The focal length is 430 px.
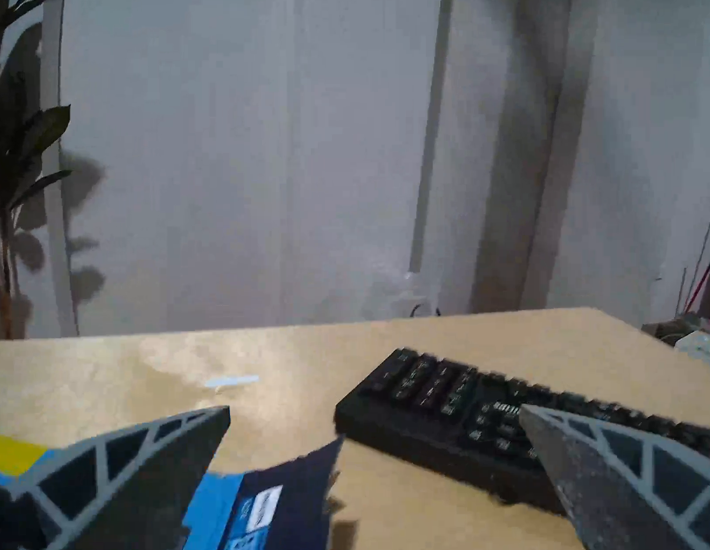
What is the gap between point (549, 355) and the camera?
0.454 m

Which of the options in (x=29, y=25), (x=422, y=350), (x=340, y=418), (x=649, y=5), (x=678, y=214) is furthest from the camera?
(x=678, y=214)

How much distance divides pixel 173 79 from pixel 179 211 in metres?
0.462

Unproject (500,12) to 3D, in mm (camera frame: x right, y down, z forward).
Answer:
(625, -1154, 1760)

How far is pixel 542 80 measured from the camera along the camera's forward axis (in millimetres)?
1919

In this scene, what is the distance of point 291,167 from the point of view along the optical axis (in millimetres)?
1550

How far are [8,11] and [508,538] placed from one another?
5.027 ft

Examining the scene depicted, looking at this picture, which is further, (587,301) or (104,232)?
(587,301)

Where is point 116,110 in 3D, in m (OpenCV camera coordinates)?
(-0.820, -0.566, 1.428)

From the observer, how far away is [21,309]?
134.2 centimetres

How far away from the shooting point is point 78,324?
5.226 ft

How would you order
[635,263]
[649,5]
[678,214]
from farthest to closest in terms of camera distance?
[678,214] > [635,263] > [649,5]

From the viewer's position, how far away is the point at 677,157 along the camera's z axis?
209.8 cm

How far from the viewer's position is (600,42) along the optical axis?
5.707ft

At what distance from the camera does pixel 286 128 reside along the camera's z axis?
5.304 ft

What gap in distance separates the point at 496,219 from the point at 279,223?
1.062 meters

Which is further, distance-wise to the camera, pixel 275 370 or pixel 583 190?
pixel 583 190

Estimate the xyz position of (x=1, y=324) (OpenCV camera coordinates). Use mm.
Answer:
(-1160, 153, 1291)

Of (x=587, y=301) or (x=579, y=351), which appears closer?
(x=579, y=351)

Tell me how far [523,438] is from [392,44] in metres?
1.525

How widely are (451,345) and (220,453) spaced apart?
0.268 meters

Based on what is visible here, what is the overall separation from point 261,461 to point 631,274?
2.550 metres

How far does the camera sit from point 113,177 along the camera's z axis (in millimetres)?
1488
